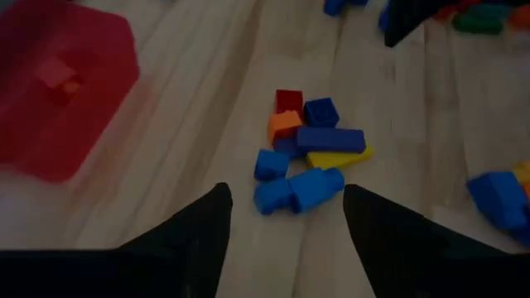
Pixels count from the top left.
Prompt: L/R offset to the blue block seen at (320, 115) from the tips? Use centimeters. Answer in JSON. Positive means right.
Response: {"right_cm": 5.2}

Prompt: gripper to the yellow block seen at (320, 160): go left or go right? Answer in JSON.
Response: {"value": "right"}

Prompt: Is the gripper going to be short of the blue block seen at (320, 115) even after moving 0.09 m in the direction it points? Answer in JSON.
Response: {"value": true}

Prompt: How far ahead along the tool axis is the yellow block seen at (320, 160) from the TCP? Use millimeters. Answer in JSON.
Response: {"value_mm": 178}

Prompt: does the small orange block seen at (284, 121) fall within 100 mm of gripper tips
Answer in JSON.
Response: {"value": false}

